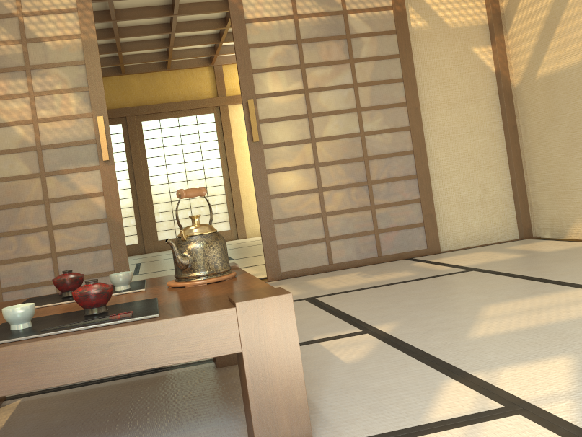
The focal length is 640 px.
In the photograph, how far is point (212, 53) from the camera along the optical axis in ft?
31.9

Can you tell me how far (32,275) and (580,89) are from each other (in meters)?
3.84

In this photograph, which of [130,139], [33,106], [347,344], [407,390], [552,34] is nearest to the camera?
[407,390]

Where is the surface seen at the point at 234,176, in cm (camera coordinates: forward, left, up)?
(1048, 93, 70)

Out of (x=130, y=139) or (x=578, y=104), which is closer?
(x=578, y=104)

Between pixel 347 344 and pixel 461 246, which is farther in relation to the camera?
pixel 461 246

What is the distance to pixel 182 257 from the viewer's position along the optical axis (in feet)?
6.25

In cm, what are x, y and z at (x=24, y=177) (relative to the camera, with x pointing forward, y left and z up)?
(418, 177, 28)

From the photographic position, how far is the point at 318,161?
4.61 meters

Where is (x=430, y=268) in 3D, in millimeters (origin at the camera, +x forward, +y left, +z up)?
(4044, -867, -311)

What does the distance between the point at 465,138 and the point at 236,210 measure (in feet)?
19.6

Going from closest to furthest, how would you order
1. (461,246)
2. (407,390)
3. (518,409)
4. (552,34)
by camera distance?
(518,409)
(407,390)
(552,34)
(461,246)

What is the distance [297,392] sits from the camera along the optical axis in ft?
4.73

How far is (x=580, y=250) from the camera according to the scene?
12.9 feet

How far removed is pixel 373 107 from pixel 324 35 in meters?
0.63

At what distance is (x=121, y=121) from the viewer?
33.2ft

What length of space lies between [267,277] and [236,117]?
640 cm

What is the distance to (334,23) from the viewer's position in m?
4.64

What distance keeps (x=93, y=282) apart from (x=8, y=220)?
296 cm

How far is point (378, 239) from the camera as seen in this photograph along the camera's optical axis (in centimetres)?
471

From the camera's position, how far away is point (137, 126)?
33.4 feet

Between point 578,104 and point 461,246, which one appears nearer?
point 578,104

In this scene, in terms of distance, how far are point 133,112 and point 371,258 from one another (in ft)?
21.5
